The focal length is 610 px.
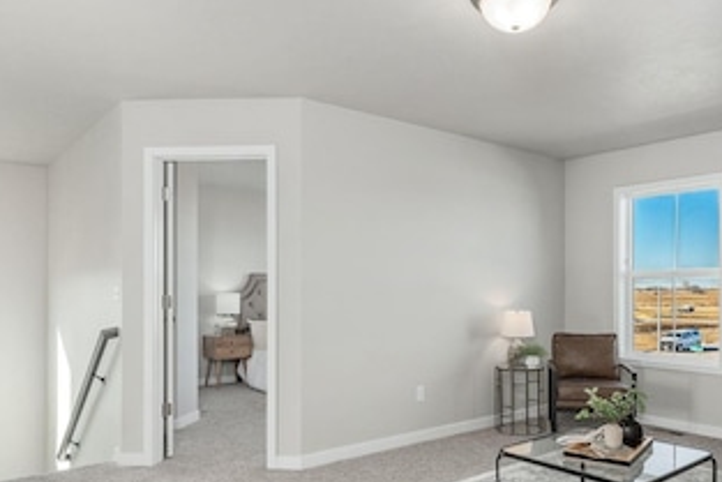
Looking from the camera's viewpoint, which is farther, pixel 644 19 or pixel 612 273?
pixel 612 273

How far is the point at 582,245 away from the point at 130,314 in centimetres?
410

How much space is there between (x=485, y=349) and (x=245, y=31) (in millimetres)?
3368

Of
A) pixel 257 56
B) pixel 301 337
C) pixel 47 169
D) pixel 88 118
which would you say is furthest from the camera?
pixel 47 169

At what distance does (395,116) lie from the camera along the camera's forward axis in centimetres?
484

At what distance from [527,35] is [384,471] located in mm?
2894

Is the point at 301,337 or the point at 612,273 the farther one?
the point at 612,273

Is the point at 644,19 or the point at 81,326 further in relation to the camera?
the point at 81,326

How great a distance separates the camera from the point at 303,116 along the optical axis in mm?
4468

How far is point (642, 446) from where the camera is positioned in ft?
9.74

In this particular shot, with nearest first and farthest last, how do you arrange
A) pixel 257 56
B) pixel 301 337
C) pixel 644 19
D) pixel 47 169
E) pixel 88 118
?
pixel 644 19, pixel 257 56, pixel 301 337, pixel 88 118, pixel 47 169

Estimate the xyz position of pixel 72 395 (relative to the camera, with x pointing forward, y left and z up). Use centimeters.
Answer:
(573, 251, -140)

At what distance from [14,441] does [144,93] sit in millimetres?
4298

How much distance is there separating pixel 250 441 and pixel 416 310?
5.80ft

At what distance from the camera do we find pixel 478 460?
4.30 meters

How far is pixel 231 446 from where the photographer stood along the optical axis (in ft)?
16.4

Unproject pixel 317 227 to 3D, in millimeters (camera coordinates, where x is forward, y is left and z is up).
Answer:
(4497, 279, 82)

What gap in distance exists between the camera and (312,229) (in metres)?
4.48

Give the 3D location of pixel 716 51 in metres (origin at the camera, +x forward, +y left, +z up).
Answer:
(3.29, -1.99, 1.05)

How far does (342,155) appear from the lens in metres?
4.64

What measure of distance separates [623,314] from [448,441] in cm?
215

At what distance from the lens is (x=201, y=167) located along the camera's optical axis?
24.1 feet

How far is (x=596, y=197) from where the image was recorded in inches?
230
